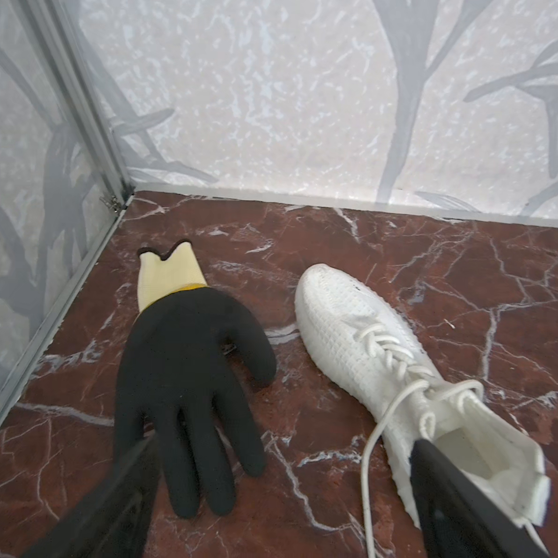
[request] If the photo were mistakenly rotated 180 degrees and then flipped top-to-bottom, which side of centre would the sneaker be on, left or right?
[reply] Left
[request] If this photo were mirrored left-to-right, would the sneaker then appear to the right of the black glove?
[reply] No
